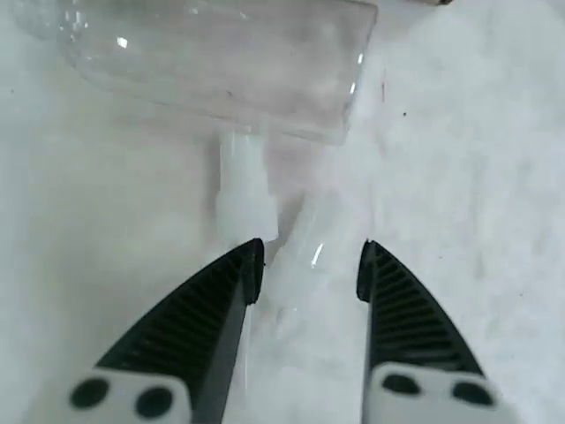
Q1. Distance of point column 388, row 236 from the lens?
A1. About 154mm.

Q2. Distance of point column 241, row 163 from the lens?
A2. About 154mm.

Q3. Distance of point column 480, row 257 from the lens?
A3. About 152mm.

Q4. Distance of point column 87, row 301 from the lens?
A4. About 176mm.

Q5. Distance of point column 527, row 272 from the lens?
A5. About 151mm.

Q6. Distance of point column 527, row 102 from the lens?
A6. About 139mm.

